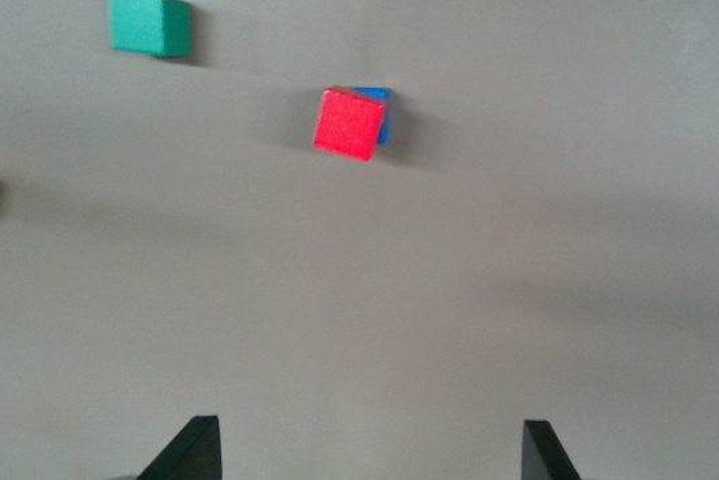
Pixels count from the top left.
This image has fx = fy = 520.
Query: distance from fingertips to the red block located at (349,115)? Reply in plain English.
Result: The red block located at (349,115) lies roughly 31.0 centimetres from the fingertips.
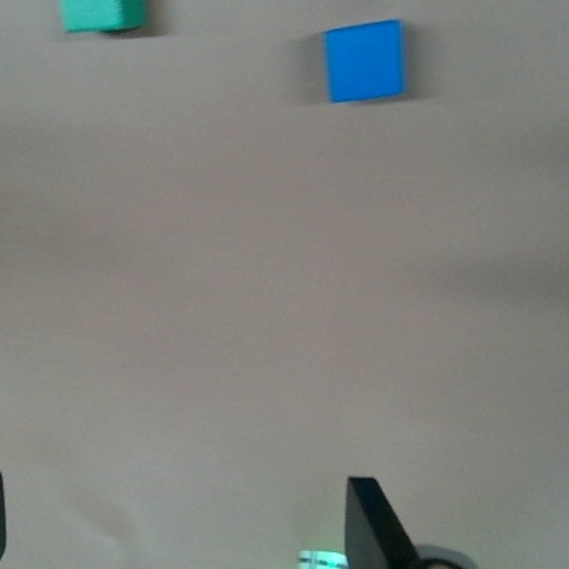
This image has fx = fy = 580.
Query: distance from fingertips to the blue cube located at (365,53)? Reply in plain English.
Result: The blue cube located at (365,53) lies roughly 34.1 centimetres from the fingertips.
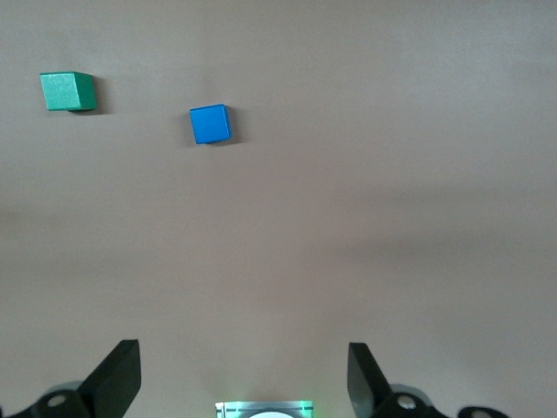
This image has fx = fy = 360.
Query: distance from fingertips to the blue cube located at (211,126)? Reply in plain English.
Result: The blue cube located at (211,126) lies roughly 40.5 centimetres from the fingertips.
